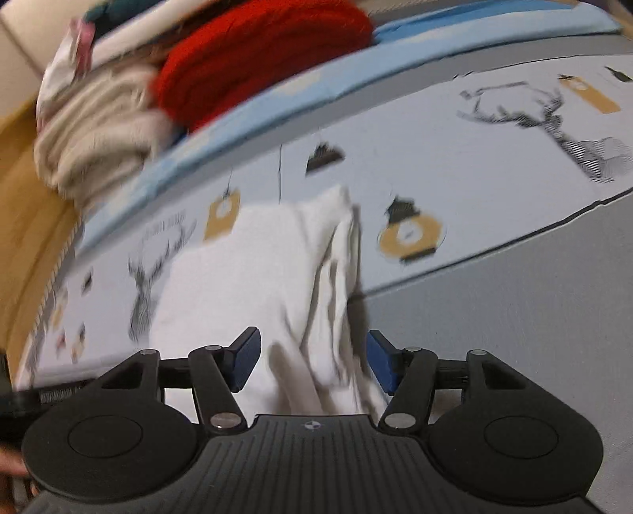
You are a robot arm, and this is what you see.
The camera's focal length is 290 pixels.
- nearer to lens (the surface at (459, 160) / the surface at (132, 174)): the surface at (459, 160)
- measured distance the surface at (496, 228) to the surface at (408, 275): 9.2 centimeters
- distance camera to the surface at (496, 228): 22.3 centimeters
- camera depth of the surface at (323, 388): 15.4 centimeters
